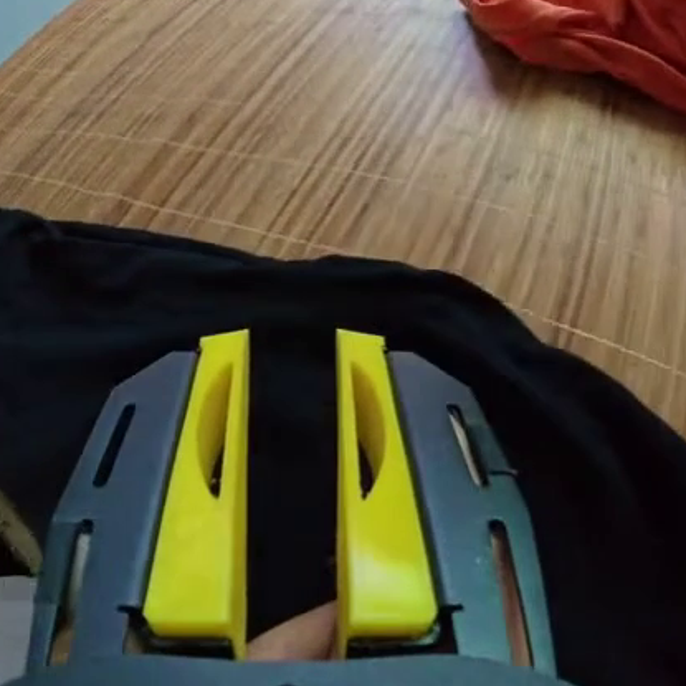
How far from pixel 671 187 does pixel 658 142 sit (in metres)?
0.071

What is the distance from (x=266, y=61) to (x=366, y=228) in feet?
1.229

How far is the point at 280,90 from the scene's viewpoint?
1.860 feet

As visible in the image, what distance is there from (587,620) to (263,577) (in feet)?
0.707

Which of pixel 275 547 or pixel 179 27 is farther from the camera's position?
pixel 179 27

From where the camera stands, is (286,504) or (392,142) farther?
(392,142)

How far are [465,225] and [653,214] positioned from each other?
200 mm

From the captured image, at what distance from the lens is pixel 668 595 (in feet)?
0.772

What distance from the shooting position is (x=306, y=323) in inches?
14.16

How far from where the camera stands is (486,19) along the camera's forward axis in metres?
0.505

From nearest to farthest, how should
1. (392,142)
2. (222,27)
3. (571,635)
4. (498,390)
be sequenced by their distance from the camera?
(571,635), (498,390), (392,142), (222,27)

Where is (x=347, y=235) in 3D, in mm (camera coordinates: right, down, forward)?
(5, -103, 436)

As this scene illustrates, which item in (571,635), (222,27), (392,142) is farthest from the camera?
(222,27)

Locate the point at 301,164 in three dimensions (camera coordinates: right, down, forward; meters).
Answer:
(-0.044, -0.199, 0.492)

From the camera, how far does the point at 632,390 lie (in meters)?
0.330

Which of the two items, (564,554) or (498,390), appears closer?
(564,554)

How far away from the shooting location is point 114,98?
0.652 metres

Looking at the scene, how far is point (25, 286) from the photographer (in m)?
0.464

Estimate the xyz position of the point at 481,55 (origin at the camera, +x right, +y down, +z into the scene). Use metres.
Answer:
(0.191, -0.380, 0.537)

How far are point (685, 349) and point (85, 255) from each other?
0.595 meters

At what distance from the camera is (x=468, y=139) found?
1.541 feet

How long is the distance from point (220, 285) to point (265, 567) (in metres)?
0.236

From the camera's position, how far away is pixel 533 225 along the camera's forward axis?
1.343 ft
